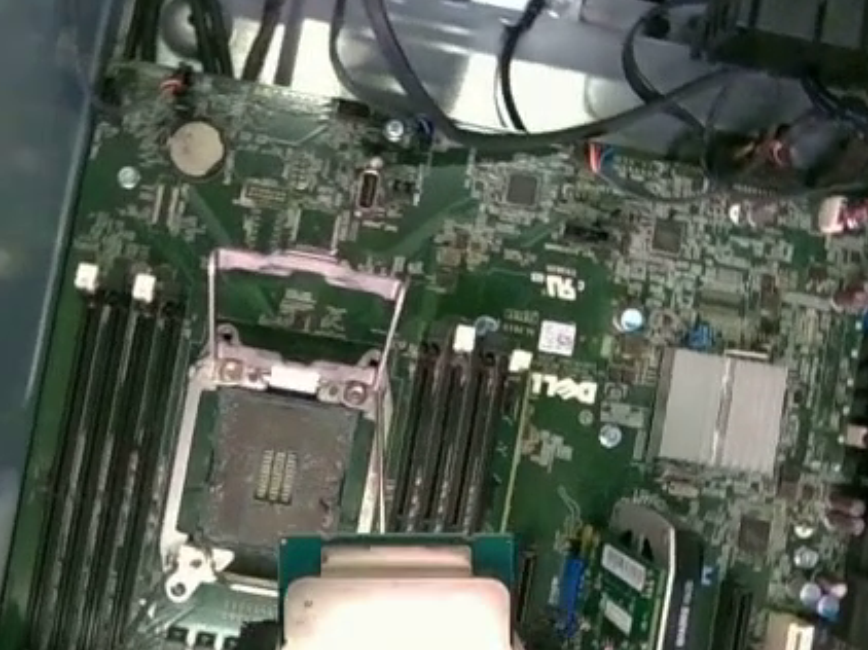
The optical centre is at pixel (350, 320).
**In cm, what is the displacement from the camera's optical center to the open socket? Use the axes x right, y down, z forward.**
-2.6, 5.4, 30.0

